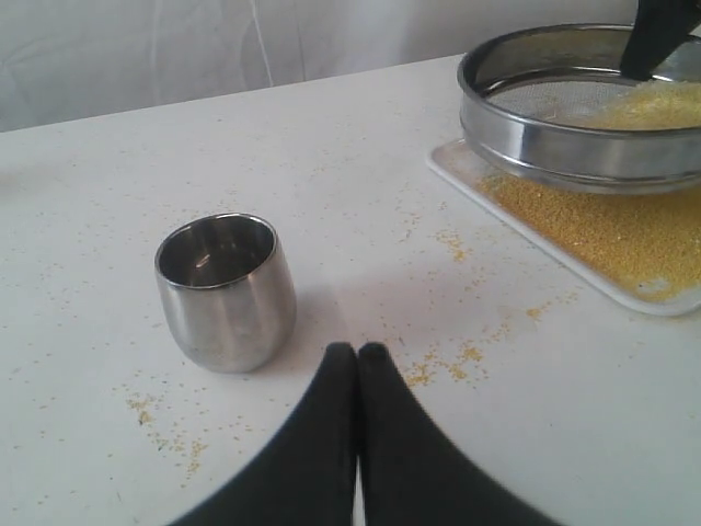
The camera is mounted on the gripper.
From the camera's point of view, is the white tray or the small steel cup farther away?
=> The white tray
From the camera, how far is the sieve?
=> 0.516 metres
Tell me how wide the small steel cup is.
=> 0.067 metres
